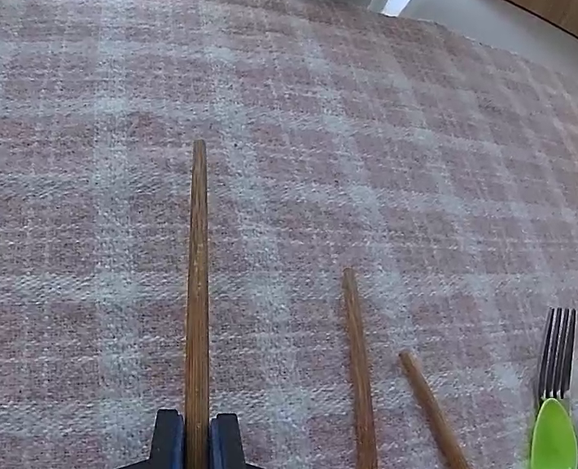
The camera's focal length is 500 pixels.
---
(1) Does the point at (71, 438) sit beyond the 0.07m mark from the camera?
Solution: Yes.
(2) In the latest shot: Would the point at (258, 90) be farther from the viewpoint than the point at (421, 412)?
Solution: Yes.
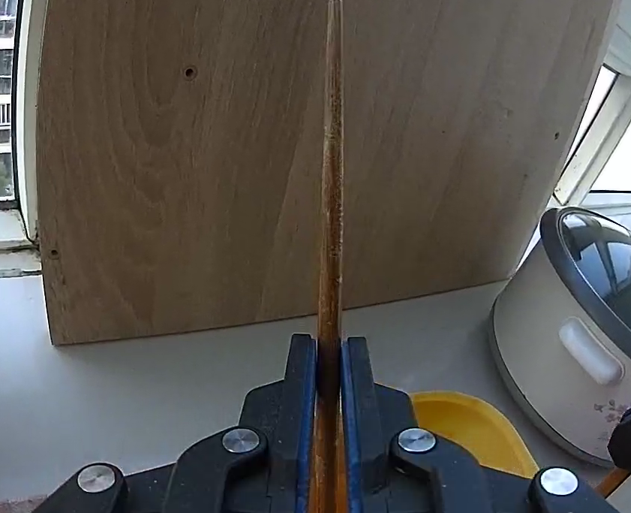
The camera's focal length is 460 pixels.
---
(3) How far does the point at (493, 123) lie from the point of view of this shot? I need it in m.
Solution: Close to 0.403m.
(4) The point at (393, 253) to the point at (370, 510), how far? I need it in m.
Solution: Roughly 0.377m.
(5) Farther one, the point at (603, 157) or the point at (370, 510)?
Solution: The point at (603, 157) sits farther back.
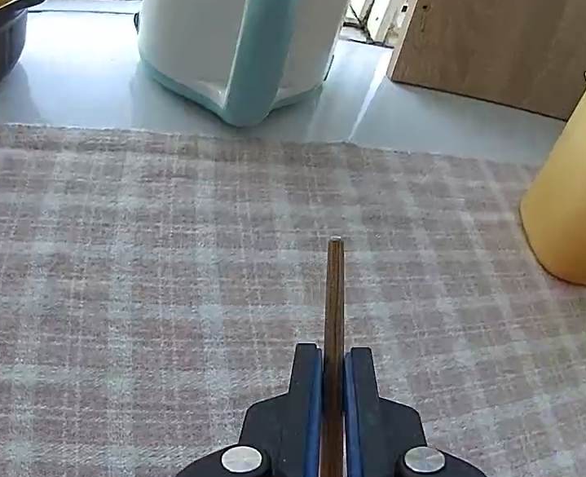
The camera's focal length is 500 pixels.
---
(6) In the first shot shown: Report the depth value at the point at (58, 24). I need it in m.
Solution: Roughly 0.198m.
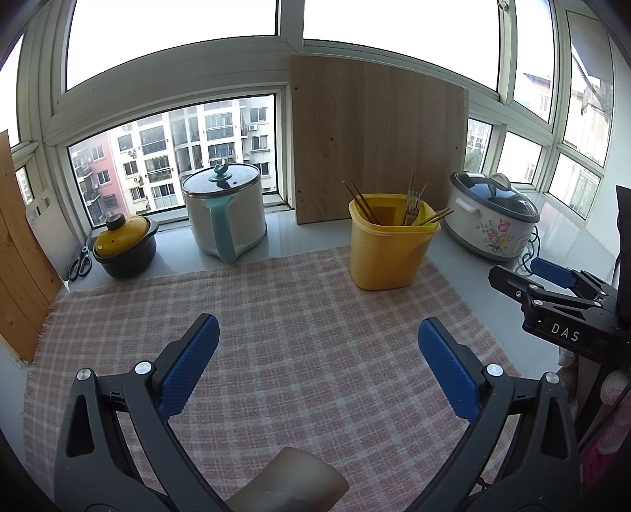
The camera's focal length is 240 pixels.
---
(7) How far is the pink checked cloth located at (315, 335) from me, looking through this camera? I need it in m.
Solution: 0.352m from the camera.
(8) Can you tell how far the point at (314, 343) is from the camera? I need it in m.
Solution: 0.341m from the camera.
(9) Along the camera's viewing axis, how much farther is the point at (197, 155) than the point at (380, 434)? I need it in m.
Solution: 0.335m, approximately.
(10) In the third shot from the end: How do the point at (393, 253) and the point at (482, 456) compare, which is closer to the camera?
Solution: That would be the point at (482, 456).
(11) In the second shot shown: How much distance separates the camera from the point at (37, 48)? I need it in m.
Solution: The point at (37, 48) sits about 0.247m away.
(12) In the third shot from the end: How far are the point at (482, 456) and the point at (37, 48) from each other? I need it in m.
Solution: My estimate is 0.364m.
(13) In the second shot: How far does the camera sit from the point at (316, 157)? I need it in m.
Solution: I'd estimate 0.331m.
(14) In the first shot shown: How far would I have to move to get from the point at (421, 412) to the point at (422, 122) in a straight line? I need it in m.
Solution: About 0.145m.
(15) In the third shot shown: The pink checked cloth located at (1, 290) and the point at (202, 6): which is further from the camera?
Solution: The point at (202, 6) is the farther one.
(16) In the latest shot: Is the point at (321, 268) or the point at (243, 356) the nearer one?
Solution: That would be the point at (243, 356).
